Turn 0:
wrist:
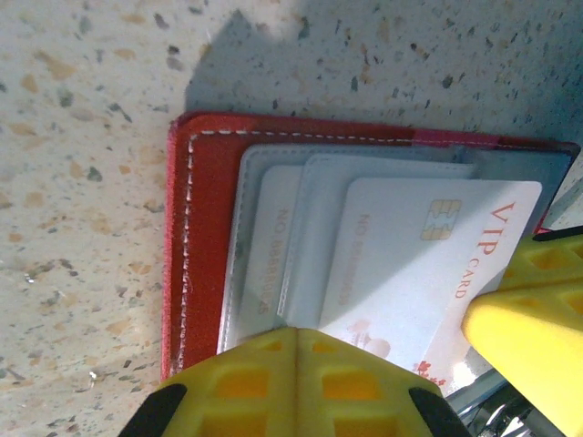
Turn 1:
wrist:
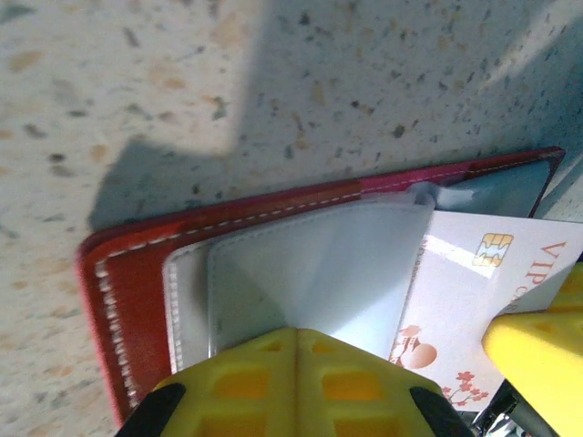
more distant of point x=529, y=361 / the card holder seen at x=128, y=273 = point x=529, y=361
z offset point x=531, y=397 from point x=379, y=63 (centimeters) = 3.7
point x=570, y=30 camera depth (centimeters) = 10.5
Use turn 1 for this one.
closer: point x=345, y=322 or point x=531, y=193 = point x=345, y=322
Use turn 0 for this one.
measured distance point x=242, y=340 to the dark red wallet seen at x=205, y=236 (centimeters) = 3.1
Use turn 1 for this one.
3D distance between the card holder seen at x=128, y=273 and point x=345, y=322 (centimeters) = 6.2
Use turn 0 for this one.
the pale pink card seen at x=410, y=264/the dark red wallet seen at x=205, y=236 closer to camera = dark red wallet
